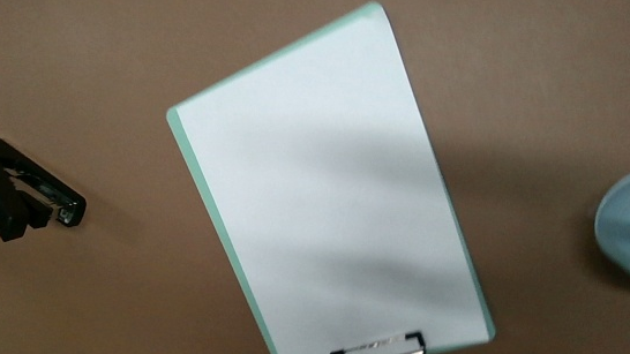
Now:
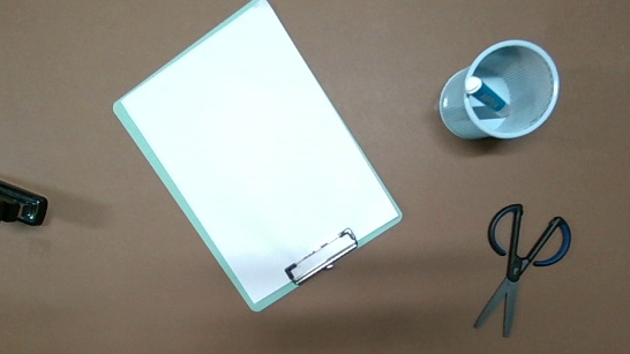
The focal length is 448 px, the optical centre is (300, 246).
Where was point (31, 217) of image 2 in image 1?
[66, 219]
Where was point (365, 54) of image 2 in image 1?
[507, 114]
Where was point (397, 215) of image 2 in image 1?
[488, 333]
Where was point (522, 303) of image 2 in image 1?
out of view
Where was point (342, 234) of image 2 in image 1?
[409, 336]
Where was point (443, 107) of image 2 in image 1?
[601, 216]
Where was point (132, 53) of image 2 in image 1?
[198, 50]
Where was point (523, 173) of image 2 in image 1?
out of view
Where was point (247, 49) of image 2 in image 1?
[343, 73]
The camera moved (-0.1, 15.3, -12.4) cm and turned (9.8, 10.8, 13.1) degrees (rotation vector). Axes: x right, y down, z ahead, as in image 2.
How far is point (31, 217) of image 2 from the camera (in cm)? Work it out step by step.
In image 1: (66, 219)
Lens distortion: small
Corrected for the turn = (66, 219) rotated by (-9.8, -10.8, -13.1) degrees = (-50, 370)
Shift in y = 370 - 217 = 153 px
Pixels from centre = 370 - 246 = 124 px
Depth = (focal length * move down - pixels from centre * move ahead) / shift = (448 * 15.3 - 124 * (-12.4)) / 153 = (6854.4 - (-1537.6)) / 153 = 8392 / 153 = 54.8 cm
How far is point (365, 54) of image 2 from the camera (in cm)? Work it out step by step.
In image 1: (507, 114)
Lens distortion: small
Corrected for the turn = (507, 114) rotated by (-9.8, -10.8, -13.1) degrees = (383, 169)
Shift in y = 169 - 54 = 115 px
Pixels from centre = 169 - 246 = -77 px
Depth = (focal length * move down - pixels from centre * move ahead) / shift = (448 * 15.3 - (-77) * (-12.4)) / 115 = (6854.4 - 954.8) / 115 = 5899.6 / 115 = 51.3 cm
